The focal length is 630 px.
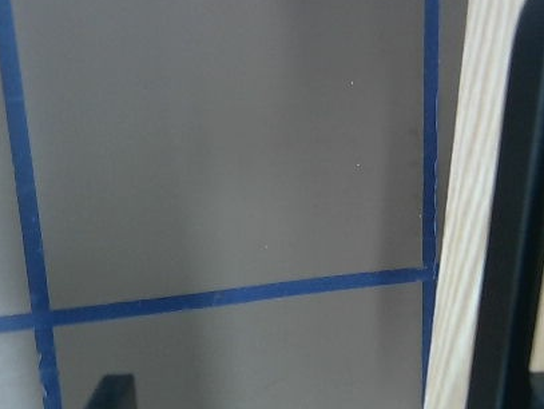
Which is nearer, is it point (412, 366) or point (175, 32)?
point (175, 32)

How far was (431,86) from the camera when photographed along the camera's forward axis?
38.9 cm

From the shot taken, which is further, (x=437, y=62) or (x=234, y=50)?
(x=437, y=62)

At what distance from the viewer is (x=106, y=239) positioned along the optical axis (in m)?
0.355

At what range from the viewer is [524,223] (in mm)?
123

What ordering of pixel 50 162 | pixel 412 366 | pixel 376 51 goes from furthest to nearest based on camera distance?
pixel 412 366
pixel 376 51
pixel 50 162

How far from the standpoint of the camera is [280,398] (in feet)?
1.298

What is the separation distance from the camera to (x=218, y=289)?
37.5 cm

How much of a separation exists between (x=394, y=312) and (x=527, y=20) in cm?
30.2

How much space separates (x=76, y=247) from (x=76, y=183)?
0.119 feet

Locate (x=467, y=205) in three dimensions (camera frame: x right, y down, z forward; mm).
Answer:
(63, 0, 203)

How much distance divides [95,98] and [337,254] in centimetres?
16.9

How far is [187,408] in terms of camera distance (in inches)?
15.01

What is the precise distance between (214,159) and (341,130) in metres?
0.079

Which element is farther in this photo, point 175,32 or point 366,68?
point 366,68

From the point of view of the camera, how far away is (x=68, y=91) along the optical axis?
339 millimetres

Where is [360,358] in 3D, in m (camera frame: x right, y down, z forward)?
(0.058, 0.101, 0.405)

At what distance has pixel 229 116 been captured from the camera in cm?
36.2

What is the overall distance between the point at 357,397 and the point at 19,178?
9.81 inches

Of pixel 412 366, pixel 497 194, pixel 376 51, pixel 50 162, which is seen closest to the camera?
pixel 497 194

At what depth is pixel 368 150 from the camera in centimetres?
38.5

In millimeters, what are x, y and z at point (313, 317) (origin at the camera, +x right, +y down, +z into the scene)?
(26, 72, 393)

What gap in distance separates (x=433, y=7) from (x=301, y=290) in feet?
0.621
